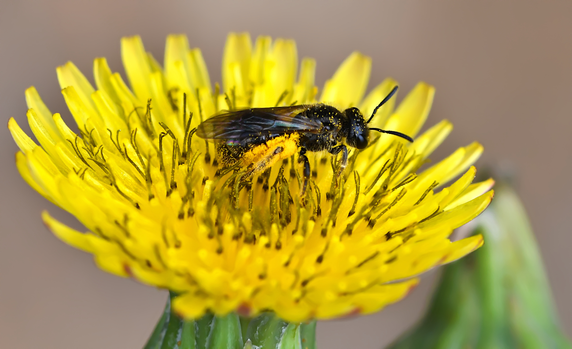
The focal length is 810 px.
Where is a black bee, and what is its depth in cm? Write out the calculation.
Position in the image: (299, 122)
Edge pixels: (196, 132), (411, 137)
Span in the image = √((411 - 196)² + (137 - 132)²) = 215 px
Real span ≈ 1.0 cm
Distance from the camera = focal length × real span / span in the image = 810 × 1.0 / 215 = 3.8 cm
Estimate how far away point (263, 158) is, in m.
0.036
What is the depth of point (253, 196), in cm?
3.7
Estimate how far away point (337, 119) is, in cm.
3.9
